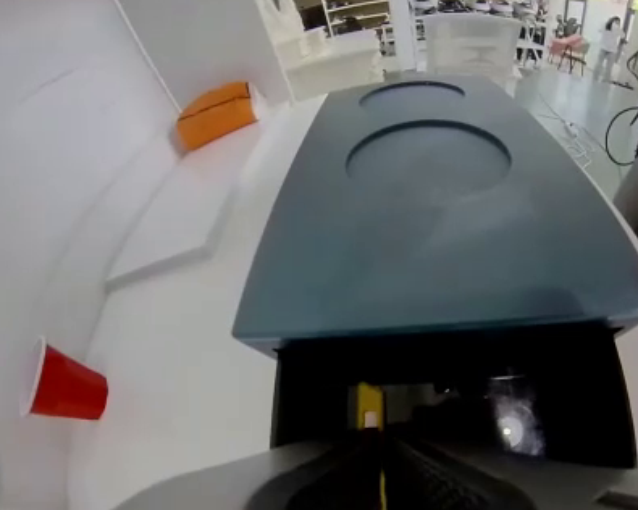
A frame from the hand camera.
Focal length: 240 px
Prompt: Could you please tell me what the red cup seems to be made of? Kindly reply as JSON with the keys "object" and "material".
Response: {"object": "red cup", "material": "plastic"}

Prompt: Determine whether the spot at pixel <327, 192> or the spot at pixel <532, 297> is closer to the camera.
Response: the spot at pixel <532, 297>

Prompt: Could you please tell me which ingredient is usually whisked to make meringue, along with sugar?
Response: Egg whites

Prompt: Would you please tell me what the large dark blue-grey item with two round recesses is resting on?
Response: A white surface

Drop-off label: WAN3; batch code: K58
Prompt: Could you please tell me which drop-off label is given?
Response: WAN3

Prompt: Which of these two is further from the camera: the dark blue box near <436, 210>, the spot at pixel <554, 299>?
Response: the dark blue box near <436, 210>

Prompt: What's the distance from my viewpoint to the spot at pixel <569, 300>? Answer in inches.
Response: 2.4 inches

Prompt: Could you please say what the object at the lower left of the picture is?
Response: It is a red cup with a white rim, lying on its side in the view.

